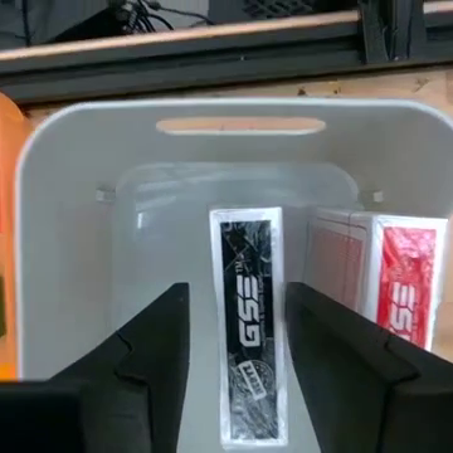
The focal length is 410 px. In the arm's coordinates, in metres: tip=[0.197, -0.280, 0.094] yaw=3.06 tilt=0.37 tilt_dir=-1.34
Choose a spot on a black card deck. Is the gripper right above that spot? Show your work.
Black card deck: pixel (248, 320)
Where the gripper would land: (237, 297)
Gap right in the picture ≈ 0.002 m
Gap up in the picture ≈ -0.005 m
Picture right, in the arm's axes = (cos(yaw), sin(yaw)) = (cos(3.06), sin(3.06)) = (-0.997, 0.082)
Picture up, in the arm's axes = (-sin(yaw), cos(yaw)) = (-0.082, -0.997)
Move = gap right * picture right + gap up * picture up = 0.002 * (-0.997, 0.082) + (-0.005) * (-0.082, -0.997) = (-0.002, 0.005) m
Target = tip + move = (0.197, -0.280) + (-0.002, 0.005) = (0.195, -0.275) m
Distance to move = sqrt((-0.002)^2 + 0.005^2) = 0.005 m
Lined up (within 0.02 m)? 0.005 < 0.02, so yes
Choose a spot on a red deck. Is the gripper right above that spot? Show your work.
Red deck: pixel (403, 283)
Where the gripper would land: (237, 297)
Gap right in the picture ≈ 0.044 m
Gap up in the picture ≈ 0.005 m
Picture right, in the arm's axes = (cos(yaw), sin(yaw)) = (cos(3.06), sin(3.06)) = (-0.997, 0.082)
Picture up, in the arm's axes = (-sin(yaw), cos(yaw)) = (-0.082, -0.997)
Move = gap right * picture right + gap up * picture up = 0.044 * (-0.997, 0.082) + 0.005 * (-0.082, -0.997) = (-0.044, -0.001) m
Target = tip + move = (0.197, -0.280) + (-0.044, -0.001) = (0.153, -0.281) m
Distance to move = sqrt((-0.044)^2 + (-0.001)^2) = 0.044 m
Lined up (within 0.02 m)? 0.044 >= 0.02, so no
